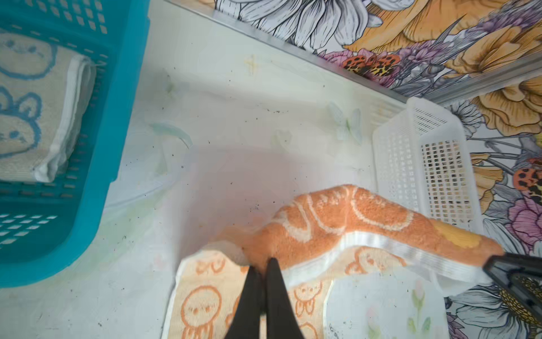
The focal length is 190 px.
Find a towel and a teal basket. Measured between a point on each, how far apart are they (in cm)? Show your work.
Towel: pixel (48, 75), depth ≈ 17.6 cm
Teal basket: pixel (49, 214), depth ≈ 19.2 cm
Offset across the image ≈ 12.6 cm
Depth offset = 19.2 − 17.6 = 1.6 cm
Straight-line distance = √(offset across the image² + depth offset²) = √(12.6² + 1.6²) = 12.7 cm
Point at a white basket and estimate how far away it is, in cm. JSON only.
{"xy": [435, 182], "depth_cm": 51.2}
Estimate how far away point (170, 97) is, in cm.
26.9
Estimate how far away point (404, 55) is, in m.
0.459
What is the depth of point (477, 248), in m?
0.154
